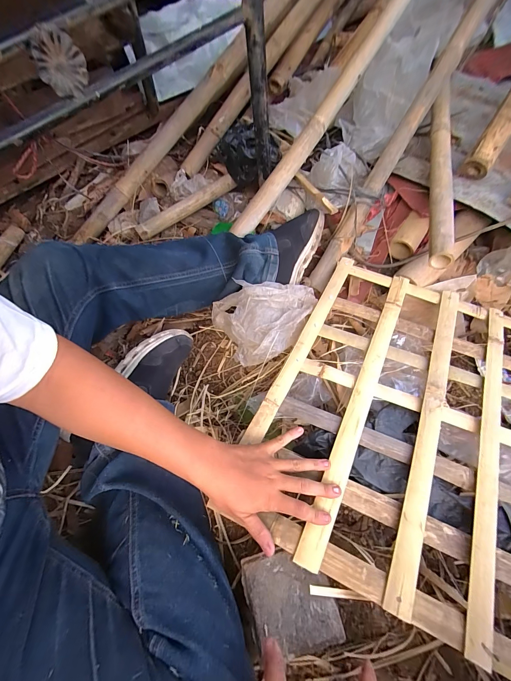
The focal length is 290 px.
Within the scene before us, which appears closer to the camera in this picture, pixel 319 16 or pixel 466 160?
pixel 466 160

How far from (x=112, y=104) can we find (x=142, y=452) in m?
0.963

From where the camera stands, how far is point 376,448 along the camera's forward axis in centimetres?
42.1

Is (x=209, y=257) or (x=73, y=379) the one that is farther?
(x=209, y=257)

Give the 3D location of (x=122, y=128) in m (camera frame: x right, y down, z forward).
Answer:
(-0.409, -0.652, 0.898)

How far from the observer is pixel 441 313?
0.565 meters

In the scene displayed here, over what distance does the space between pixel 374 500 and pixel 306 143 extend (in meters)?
0.707

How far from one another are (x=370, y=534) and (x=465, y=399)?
0.995 feet

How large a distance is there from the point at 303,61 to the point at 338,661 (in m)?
1.716

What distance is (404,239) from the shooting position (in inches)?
26.59

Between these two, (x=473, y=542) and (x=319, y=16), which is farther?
(x=319, y=16)

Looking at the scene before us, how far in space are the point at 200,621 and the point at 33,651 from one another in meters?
0.152

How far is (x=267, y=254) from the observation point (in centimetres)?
60.3

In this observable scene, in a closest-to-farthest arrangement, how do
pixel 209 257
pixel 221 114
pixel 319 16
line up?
1. pixel 209 257
2. pixel 221 114
3. pixel 319 16

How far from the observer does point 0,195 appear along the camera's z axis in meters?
0.797

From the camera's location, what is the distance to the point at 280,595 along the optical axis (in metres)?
0.337

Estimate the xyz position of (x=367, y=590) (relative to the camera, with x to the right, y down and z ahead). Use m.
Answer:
(0.124, 0.278, 0.324)

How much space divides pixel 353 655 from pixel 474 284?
0.660 m

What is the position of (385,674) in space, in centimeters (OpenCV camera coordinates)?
(15.0, 38.8, 33.9)

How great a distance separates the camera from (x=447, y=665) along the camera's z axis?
13.22 inches

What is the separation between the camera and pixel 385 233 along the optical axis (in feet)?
2.339

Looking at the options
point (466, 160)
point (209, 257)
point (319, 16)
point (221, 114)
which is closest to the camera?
point (209, 257)

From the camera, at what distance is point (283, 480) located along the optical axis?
36.9 centimetres
